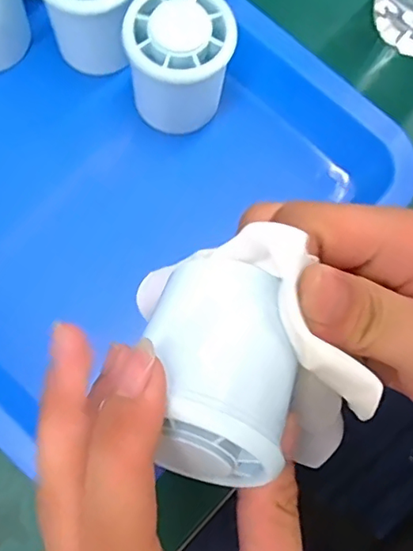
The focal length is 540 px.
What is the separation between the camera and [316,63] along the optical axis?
1.025 ft

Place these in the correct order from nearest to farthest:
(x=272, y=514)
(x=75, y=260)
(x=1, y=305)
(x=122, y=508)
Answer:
(x=122, y=508)
(x=272, y=514)
(x=1, y=305)
(x=75, y=260)

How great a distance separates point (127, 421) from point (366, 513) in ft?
0.96

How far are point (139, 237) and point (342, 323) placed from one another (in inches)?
8.42

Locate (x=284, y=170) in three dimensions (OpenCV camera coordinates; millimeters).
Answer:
(47, -63, 341)

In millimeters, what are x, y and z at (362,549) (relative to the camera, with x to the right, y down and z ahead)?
(104, 182, 348)

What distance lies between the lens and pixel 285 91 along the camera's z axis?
324mm

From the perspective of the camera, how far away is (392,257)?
0.588 ft

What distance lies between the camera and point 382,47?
0.36m

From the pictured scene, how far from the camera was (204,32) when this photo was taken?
28.3cm

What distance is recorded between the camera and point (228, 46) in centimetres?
28.7

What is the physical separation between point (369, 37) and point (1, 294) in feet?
0.92

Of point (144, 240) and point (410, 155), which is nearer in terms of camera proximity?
point (410, 155)

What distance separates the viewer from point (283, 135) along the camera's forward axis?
33.6 cm

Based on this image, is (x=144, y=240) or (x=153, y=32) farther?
(x=144, y=240)

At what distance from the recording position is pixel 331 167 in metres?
0.33

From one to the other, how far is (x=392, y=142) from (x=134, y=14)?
0.15 meters

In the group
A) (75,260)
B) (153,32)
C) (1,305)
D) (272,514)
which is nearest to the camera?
(272,514)

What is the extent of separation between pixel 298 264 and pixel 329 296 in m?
0.02

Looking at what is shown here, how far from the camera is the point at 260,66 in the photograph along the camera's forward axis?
0.32m

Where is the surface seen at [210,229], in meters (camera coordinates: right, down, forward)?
(0.002, -0.029, 0.358)

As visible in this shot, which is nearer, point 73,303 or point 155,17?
point 155,17

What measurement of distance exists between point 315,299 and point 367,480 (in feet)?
0.85
